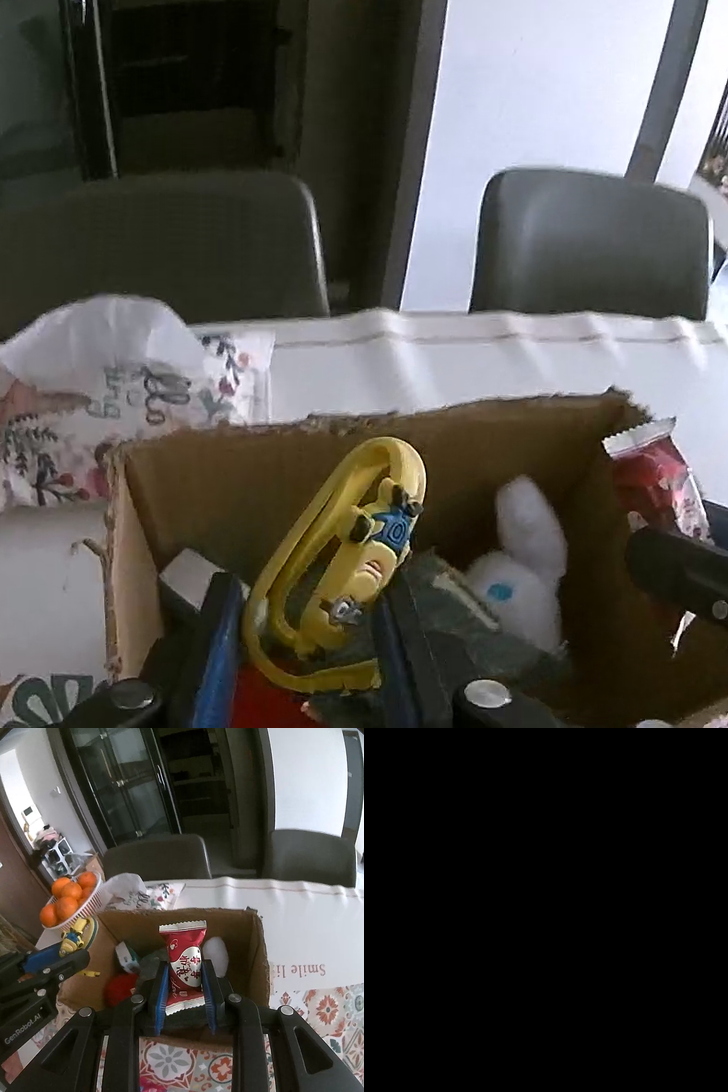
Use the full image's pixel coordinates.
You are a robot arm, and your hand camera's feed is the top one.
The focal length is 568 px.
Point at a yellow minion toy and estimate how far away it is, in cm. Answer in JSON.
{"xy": [347, 558], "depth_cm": 10.6}
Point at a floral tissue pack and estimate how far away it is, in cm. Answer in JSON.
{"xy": [121, 401], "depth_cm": 33.8}
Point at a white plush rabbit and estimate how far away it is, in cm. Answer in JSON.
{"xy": [521, 567], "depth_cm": 24.9}
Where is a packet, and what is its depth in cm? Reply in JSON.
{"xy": [660, 479], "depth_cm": 13.7}
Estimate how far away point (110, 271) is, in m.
0.450
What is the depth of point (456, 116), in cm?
110.8
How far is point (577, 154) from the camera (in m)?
1.201
